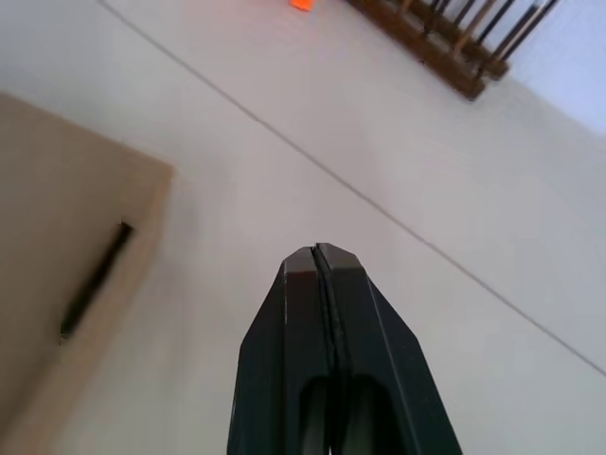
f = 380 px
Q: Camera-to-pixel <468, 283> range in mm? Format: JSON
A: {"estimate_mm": 244}
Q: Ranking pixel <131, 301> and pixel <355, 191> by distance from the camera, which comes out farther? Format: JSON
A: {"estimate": "pixel <355, 191>"}
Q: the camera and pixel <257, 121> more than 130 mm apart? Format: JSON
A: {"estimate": true}
